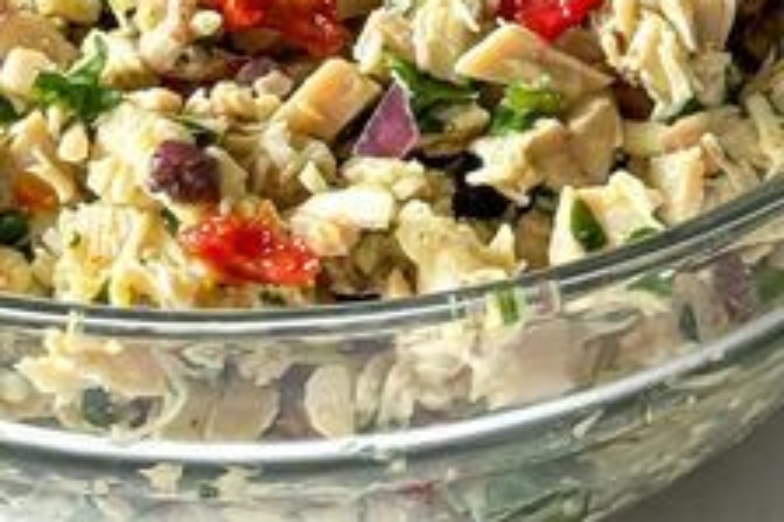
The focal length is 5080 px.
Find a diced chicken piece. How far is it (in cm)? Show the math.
Pixel: (530, 64)
Edges: (467, 50), (607, 78)
Apparent span = √((607 − 467)² + (78 − 50)²) = 143 px
True span ≈ 2.6 cm
Distance = focal length × true span ÷ apparent span = 5080 × 2.6 ÷ 143 = 92.4 cm
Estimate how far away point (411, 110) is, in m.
0.908
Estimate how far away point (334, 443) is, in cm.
86.8
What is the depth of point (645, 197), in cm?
88.7
